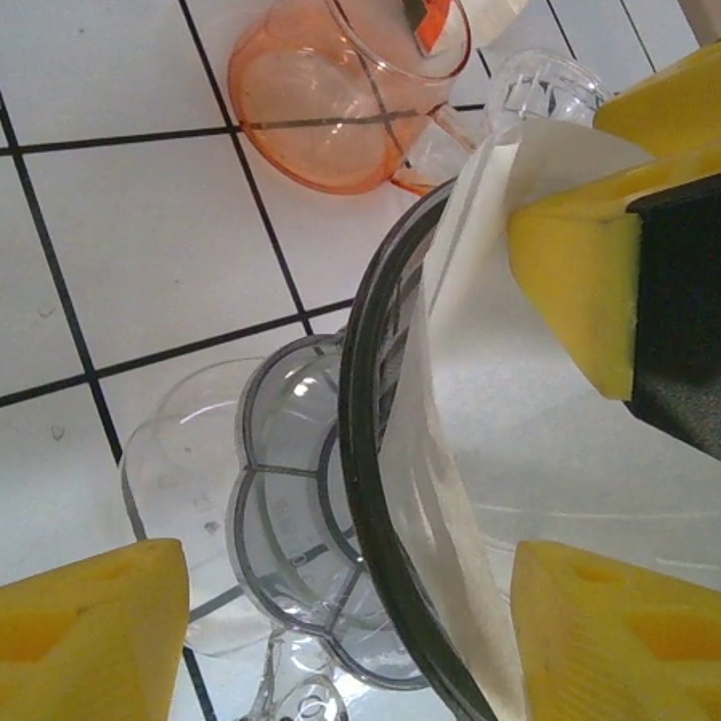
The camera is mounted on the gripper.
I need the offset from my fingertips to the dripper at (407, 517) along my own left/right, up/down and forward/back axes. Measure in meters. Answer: 0.009 metres right / 0.007 metres up / 0.004 metres forward
